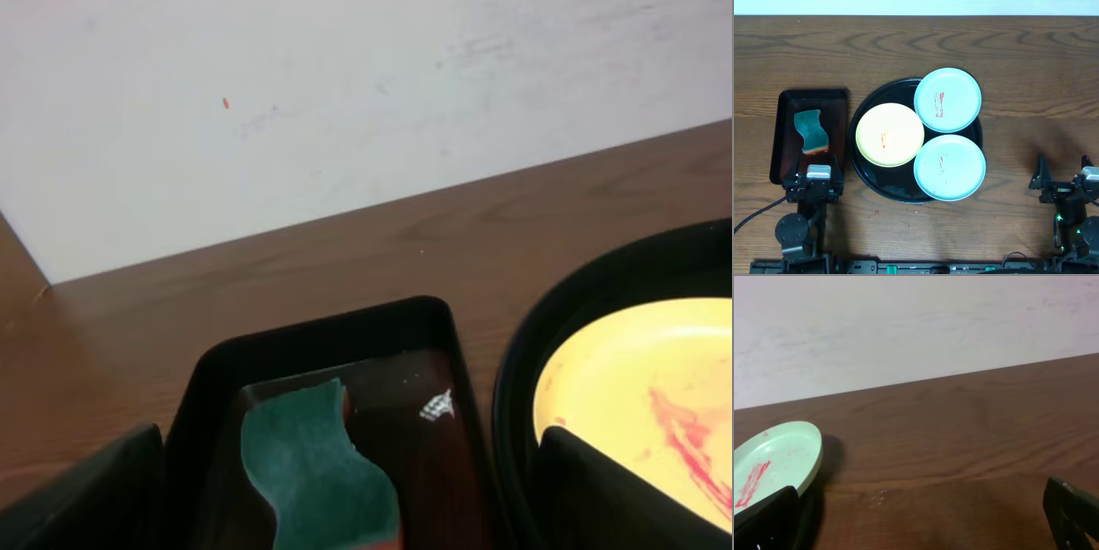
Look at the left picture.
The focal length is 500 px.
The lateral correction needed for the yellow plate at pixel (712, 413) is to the right.
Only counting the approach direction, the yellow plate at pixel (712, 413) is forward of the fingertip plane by 12.8 centimeters.
